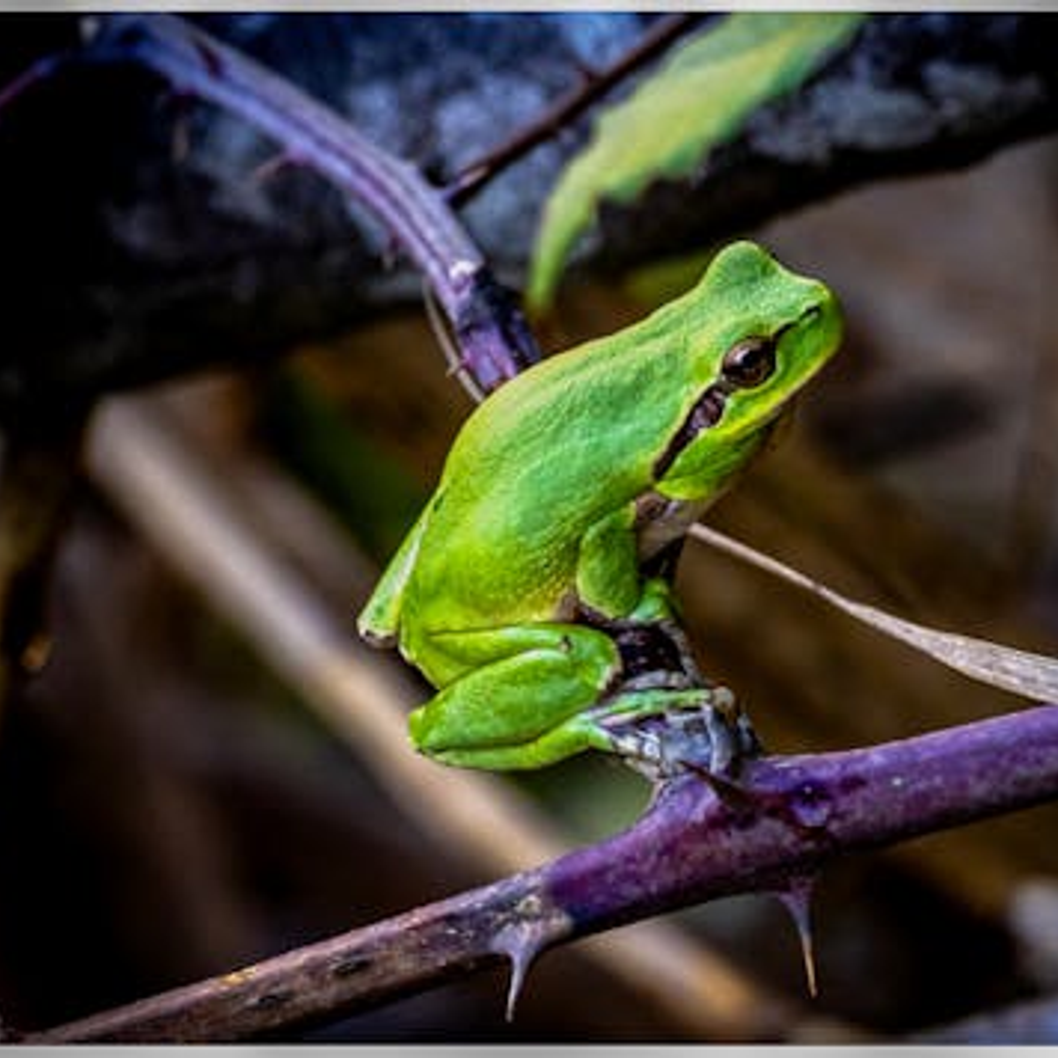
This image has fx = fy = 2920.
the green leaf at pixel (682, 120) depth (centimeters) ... 23
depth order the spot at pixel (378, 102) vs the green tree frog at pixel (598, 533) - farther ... spot at pixel (378, 102)
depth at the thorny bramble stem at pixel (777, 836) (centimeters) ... 19
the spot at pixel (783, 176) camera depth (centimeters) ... 28
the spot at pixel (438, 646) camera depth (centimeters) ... 22
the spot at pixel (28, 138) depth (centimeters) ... 29
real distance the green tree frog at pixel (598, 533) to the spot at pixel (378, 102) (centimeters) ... 9
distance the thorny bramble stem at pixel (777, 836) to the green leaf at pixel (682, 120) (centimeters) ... 6
